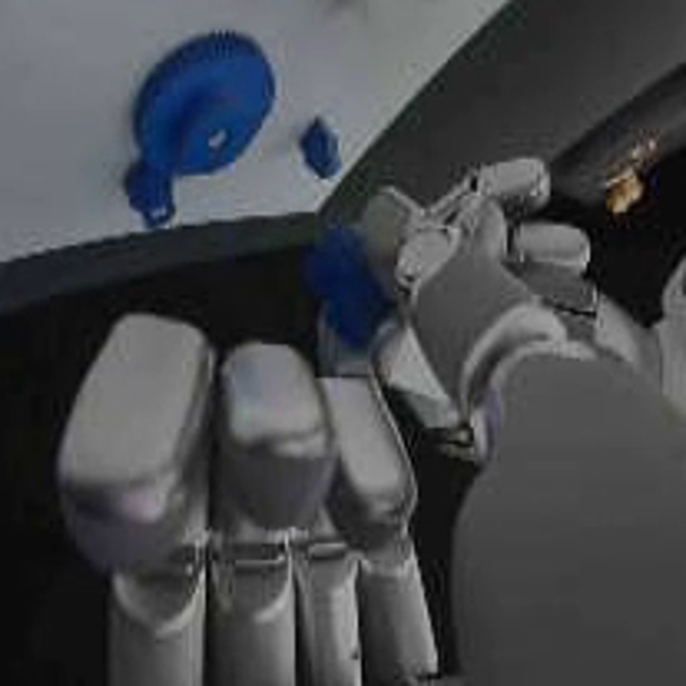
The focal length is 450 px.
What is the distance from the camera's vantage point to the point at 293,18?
6.94 inches

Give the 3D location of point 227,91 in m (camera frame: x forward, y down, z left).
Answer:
(0.172, -0.081, 0.048)

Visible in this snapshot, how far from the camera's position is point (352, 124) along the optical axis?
0.28 m

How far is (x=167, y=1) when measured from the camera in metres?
0.14

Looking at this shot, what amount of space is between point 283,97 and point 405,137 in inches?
5.76

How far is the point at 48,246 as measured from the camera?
0.638ft

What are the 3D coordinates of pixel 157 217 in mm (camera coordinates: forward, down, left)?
(200, -48, 86)

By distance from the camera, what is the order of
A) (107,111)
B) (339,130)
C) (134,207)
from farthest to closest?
1. (339,130)
2. (134,207)
3. (107,111)

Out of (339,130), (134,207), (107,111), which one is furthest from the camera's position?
(339,130)

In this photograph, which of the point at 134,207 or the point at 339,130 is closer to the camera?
the point at 134,207

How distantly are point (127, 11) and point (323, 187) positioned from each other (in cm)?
20.4

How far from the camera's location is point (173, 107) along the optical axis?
0.544 ft

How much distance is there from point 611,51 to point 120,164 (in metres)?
0.42

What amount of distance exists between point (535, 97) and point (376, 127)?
19.9 cm

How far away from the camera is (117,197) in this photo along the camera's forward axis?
7.99 inches

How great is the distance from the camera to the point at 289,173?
286 millimetres

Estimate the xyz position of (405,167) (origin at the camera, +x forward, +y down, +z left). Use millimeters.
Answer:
(389, -126, -53)

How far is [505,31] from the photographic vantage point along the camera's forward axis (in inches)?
10.38

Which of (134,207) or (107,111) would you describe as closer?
(107,111)

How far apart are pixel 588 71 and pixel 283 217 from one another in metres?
0.32

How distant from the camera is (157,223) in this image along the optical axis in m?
0.20
